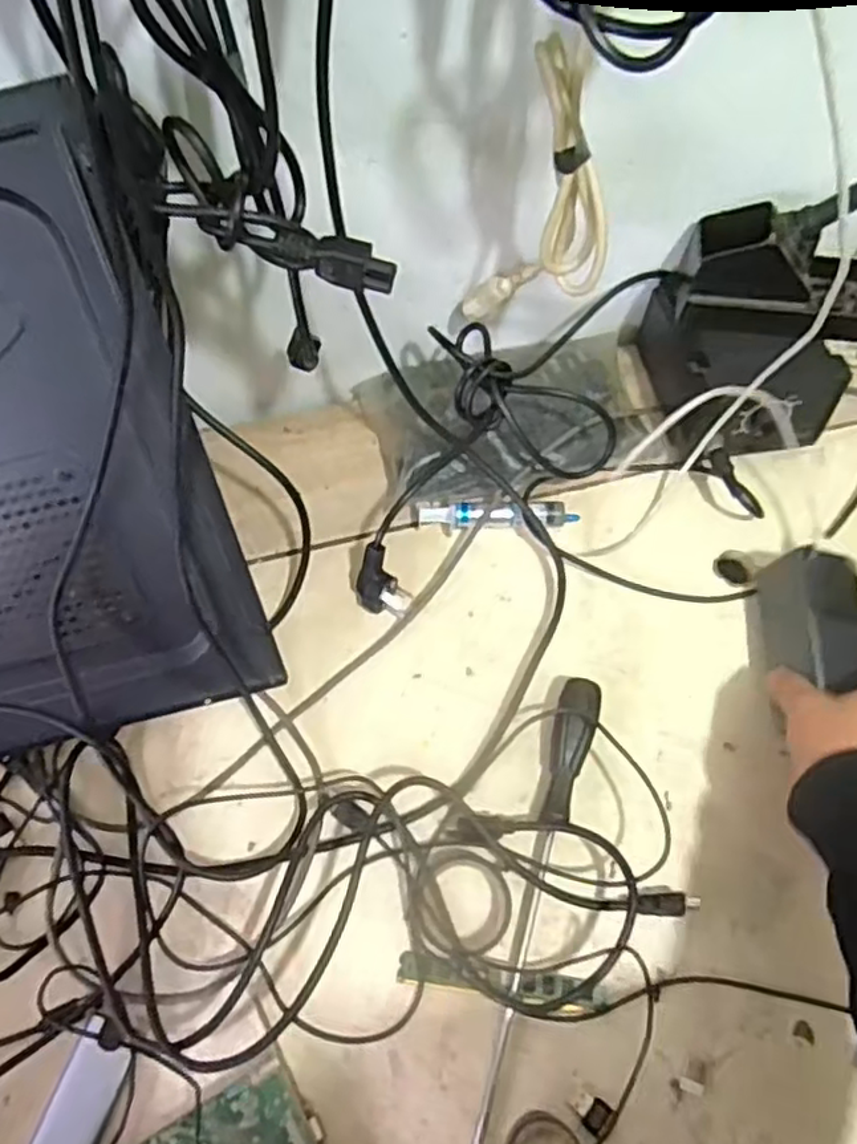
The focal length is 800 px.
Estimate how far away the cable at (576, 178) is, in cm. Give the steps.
Edges: (580, 43), (494, 321)
Physical span ≈ 18.8 cm
Apparent span = sqrt((580 - 494)^2 + (321 - 43)^2) = 291 px
Depth = focal length * physical span / apparent span = 800 * 18.8 / 291 = 51.7 cm
